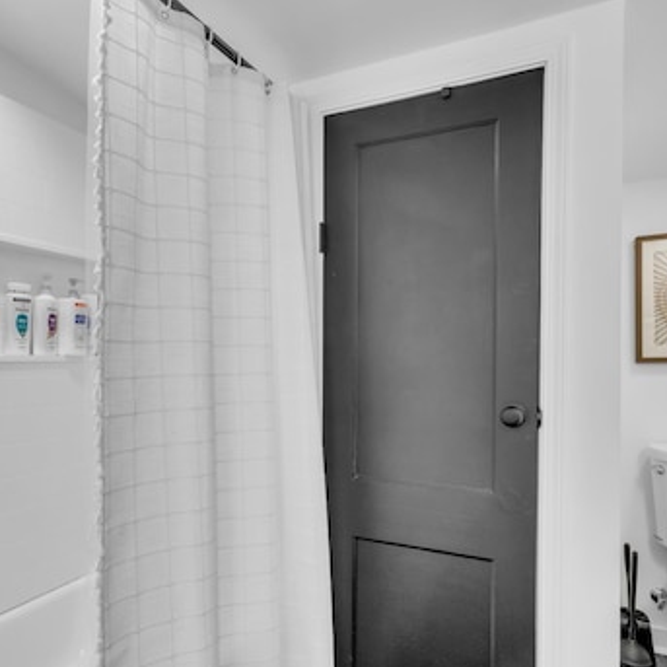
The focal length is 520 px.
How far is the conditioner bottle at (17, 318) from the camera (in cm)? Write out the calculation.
Endpoints: (18, 281), (16, 355)
Actual size ≈ 23.7 cm
Apparent size = √((18 - 16)² + (355 - 281)²) = 74 px
Depth = focal length × actual size / apparent size = 520 × 23.7 / 74 = 166.5 cm
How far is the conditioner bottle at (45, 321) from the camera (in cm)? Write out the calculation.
Endpoints: (46, 275), (44, 356)
Actual size ≈ 27.0 cm
Apparent size = √((46 - 44)² + (356 - 275)²) = 81 px
Depth = focal length × actual size / apparent size = 520 × 27.0 / 81 = 173.3 cm
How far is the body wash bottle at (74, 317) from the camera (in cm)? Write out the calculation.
Endpoints: (75, 278), (73, 355)
Actual size ≈ 27.1 cm
Apparent size = √((75 - 73)² + (355 - 278)²) = 77 px
Depth = focal length × actual size / apparent size = 520 × 27.1 / 77 = 183.0 cm
